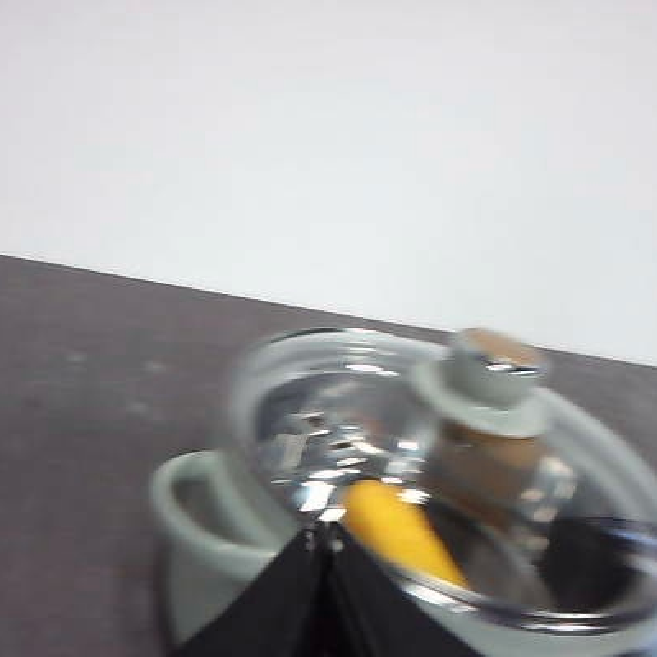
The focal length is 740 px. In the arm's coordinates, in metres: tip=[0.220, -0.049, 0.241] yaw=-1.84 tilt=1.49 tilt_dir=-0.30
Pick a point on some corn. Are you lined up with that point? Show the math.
Corn: at (401, 529)
Where the gripper would land if it went straight down: below the image
Offset right in the image ≈ 0.080 m
Offset up in the image ≈ 0.217 m
Image right, in the arm's axes = (cos(yaw), sin(yaw)) = (cos(-1.84), sin(-1.84)) = (-0.266, -0.964)
Image up, in the arm's axes = (-sin(yaw), cos(yaw)) = (0.964, -0.266)
Move = offset right × image right + offset up × image up = 0.080 × (-0.266, -0.964) + 0.217 × (0.964, -0.266) = (0.188, -0.135) m
Goal = tip + move = (0.220, -0.049) + (0.188, -0.135) = (0.408, -0.184) m
Length of the move = √(0.188² + (-0.135)²) = 0.231 m
Lined up (within 0.02 m)? 0.231 ≥ 0.02, so no
